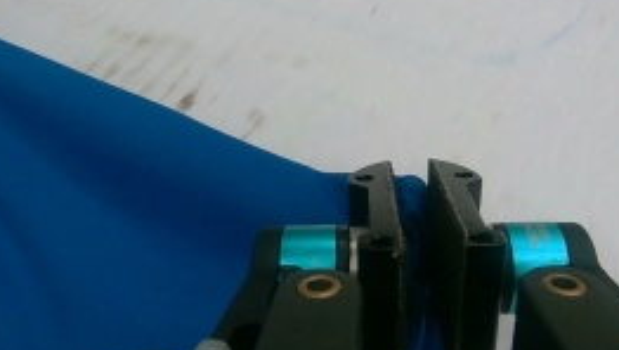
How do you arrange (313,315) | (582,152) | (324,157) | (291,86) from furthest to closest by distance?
(291,86), (324,157), (582,152), (313,315)

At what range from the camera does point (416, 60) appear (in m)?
0.191

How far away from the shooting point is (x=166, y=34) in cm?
23.5

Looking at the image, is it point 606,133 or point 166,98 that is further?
point 166,98

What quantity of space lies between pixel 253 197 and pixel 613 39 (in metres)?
0.137

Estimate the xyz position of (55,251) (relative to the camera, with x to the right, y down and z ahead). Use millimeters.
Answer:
(-78, 24, 165)

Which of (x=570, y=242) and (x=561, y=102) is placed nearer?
(x=570, y=242)

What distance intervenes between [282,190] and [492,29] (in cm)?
10.5

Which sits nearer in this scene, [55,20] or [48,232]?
[48,232]

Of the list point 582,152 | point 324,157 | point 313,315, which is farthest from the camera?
point 324,157

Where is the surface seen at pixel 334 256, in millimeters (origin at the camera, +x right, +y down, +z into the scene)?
(4, 14, 87)

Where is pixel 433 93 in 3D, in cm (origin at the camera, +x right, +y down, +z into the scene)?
(4.4, -2.8, 17.9)

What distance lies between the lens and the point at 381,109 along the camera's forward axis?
180 millimetres

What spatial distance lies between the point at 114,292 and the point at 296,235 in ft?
0.264

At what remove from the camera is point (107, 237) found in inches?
6.49

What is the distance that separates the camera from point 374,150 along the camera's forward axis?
0.169 metres

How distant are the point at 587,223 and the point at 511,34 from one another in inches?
3.28

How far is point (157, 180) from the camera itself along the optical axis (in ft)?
0.549

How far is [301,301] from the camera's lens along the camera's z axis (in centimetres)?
6.8

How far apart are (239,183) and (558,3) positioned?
13.9 centimetres

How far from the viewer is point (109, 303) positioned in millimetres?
145

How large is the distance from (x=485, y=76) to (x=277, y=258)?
12.2 cm

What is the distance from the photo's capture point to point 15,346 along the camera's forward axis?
14.3 centimetres
